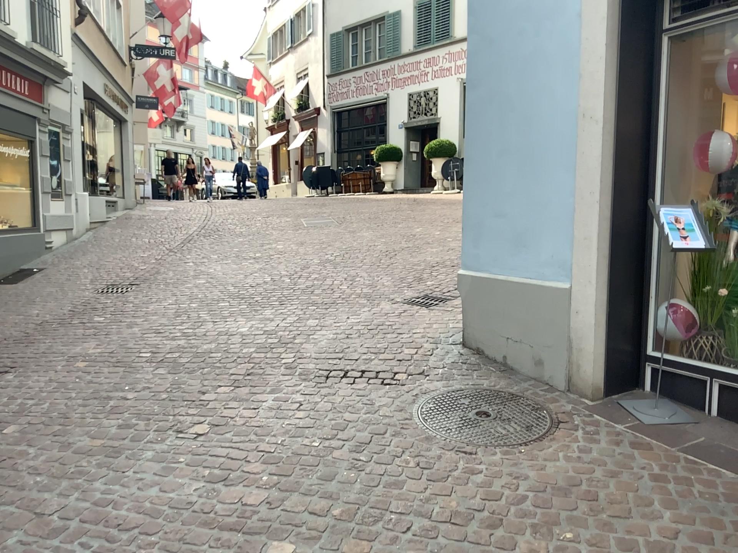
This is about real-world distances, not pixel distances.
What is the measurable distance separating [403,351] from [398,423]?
116 centimetres

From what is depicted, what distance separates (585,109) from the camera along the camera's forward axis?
3326 millimetres

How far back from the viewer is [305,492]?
2.57 m

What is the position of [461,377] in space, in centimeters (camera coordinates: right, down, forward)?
(62, 63, 386)

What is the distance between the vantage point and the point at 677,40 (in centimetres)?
354

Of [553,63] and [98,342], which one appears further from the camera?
[98,342]

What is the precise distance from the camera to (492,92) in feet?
13.0

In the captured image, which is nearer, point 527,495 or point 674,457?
point 527,495

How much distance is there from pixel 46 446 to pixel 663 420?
321 centimetres

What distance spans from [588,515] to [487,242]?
2.10 m

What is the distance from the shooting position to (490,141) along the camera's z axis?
4.00 m

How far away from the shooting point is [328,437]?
3082mm

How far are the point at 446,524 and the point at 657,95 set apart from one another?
105 inches

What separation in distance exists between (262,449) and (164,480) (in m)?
0.48

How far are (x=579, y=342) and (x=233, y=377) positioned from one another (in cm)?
216

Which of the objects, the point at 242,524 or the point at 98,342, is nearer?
the point at 242,524

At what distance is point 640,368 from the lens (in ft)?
12.0

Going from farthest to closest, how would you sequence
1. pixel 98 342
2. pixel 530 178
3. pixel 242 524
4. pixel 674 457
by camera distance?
pixel 98 342
pixel 530 178
pixel 674 457
pixel 242 524

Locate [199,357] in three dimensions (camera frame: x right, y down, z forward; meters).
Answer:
(-1.20, 0.59, 4.47)

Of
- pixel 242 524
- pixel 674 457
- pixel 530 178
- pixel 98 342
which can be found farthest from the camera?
pixel 98 342

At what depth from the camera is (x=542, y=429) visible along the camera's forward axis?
3119mm

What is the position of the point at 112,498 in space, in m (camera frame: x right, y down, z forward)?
(-1.06, 0.94, 2.59)

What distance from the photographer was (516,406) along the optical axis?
3.41 meters
